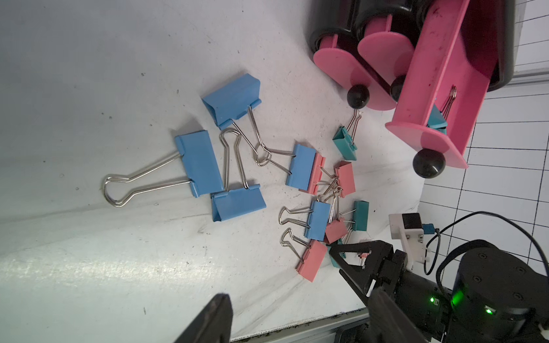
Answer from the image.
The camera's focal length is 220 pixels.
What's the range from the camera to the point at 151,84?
The camera is 17.3cm from the point at 151,84.
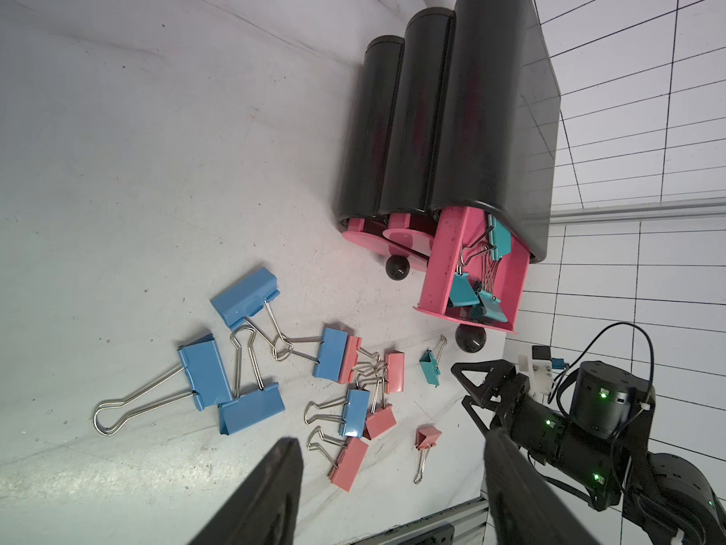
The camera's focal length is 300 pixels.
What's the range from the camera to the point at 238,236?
The camera is 27.3cm from the point at 238,236.
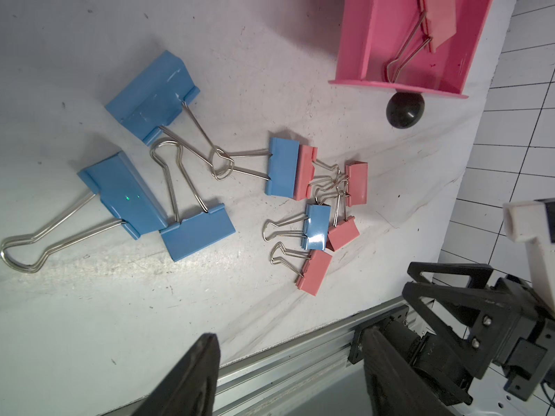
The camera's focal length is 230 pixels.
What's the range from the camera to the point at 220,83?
The camera is 17.6cm from the point at 220,83.
